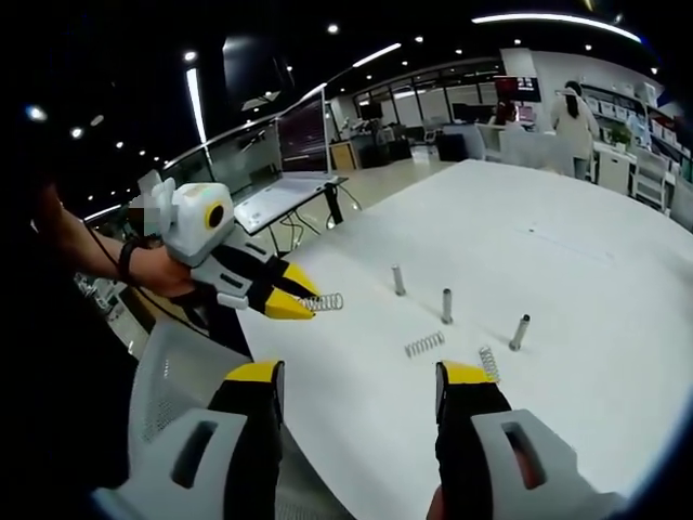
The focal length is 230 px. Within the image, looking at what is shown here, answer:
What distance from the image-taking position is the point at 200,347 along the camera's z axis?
0.27 m

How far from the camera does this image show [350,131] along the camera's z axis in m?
4.84

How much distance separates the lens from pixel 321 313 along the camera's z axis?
0.39 m

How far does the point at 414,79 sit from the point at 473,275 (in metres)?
6.32

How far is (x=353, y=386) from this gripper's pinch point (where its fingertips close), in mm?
162

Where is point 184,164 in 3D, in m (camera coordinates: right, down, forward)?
(-4.425, -2.615, 4.282)

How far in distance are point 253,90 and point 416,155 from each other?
162.93 inches

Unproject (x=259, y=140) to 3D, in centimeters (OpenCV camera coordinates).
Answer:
(-255.0, -330.8, 504.7)

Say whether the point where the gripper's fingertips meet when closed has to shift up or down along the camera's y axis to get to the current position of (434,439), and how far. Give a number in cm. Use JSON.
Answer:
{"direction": "down", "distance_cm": 11.9}

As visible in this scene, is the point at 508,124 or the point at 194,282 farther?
the point at 508,124

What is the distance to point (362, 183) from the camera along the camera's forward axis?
405.5 cm

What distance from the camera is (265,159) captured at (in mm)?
5329

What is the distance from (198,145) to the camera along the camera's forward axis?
4.25m

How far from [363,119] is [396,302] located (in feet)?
18.64

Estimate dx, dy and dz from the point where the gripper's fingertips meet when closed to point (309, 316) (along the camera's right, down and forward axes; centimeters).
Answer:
(-4.9, -1.1, 9.0)

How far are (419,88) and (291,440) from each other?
6.50 meters

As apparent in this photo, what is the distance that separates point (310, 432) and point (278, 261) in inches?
8.10

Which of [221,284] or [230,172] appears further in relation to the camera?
[230,172]

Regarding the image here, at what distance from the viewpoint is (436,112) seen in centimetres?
450.1

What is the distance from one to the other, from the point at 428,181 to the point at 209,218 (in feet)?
2.71

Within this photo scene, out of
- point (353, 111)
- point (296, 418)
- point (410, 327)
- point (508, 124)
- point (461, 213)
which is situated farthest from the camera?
point (353, 111)

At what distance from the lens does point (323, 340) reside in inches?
13.19

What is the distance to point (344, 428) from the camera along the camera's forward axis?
8.41 inches

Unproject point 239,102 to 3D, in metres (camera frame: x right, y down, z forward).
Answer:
(-2.722, -3.829, 3.872)

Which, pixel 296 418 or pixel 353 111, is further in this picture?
pixel 353 111

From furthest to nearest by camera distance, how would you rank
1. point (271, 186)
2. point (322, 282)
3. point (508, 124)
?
point (508, 124) > point (271, 186) > point (322, 282)

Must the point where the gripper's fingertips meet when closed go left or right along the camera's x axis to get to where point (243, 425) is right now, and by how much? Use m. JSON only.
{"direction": "left", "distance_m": 0.040}
